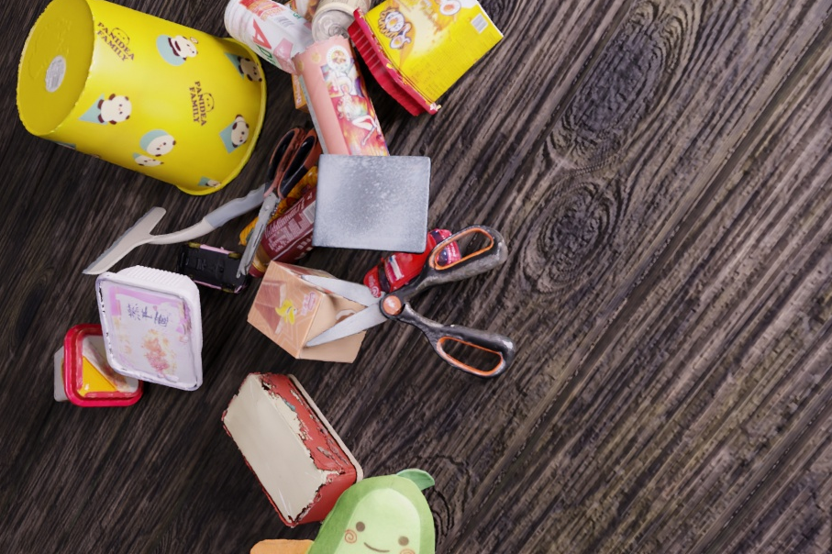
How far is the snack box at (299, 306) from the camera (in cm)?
94.1
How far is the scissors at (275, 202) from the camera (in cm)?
100.4
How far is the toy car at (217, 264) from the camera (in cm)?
111.9
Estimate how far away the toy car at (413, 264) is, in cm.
89.0
